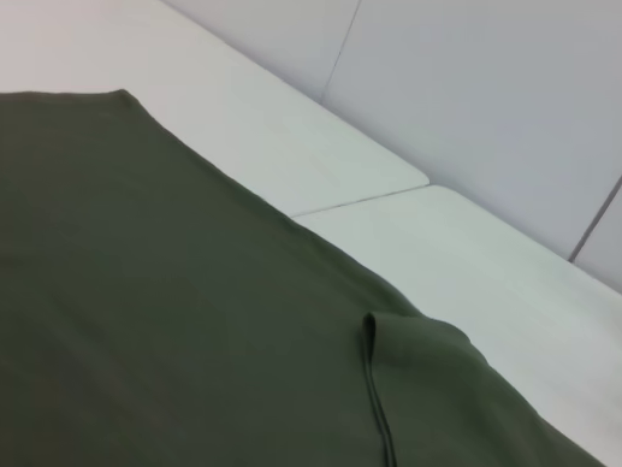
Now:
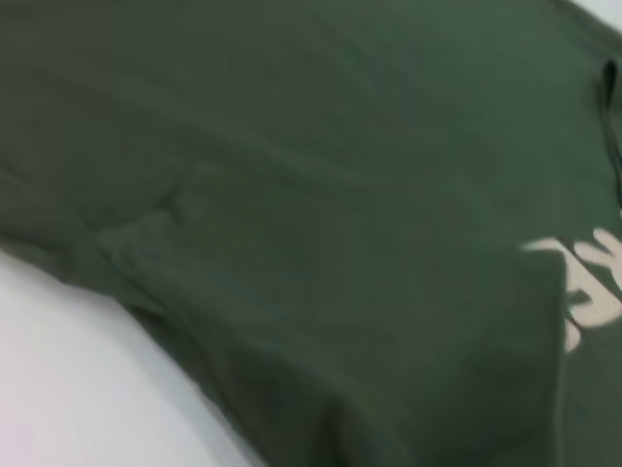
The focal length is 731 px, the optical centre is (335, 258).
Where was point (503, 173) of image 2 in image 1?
out of view
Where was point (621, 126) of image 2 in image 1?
[385, 384]
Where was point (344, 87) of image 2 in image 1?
[77, 378]
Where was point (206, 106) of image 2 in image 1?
out of view
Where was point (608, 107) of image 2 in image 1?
[370, 362]
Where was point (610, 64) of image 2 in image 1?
[369, 317]
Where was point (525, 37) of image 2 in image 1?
[286, 287]
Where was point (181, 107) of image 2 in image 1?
out of view
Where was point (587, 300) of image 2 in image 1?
out of view
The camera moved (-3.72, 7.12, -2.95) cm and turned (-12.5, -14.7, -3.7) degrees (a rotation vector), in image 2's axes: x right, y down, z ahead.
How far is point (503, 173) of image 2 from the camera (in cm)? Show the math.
In image 1: out of view, so can't triangulate
Depth by eye: about 41.6 cm
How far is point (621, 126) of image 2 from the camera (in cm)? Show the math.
In image 1: (385, 384)
Lens distortion: small
With the camera's turn undone = (385, 384) rotated by (12.5, 14.7, 3.7) degrees = (576, 234)
Parallax in y = 234 - 126 = 108 px
Pixels from centre = 234 - 258 = -24 px
Depth = (focal length * move down - pixels from centre * move ahead) / parallax = (731 * 7.12 - (-24) * (-2.95)) / 108 = (5204.72 - 70.8) / 108 = 5133.92 / 108 = 47.5 cm
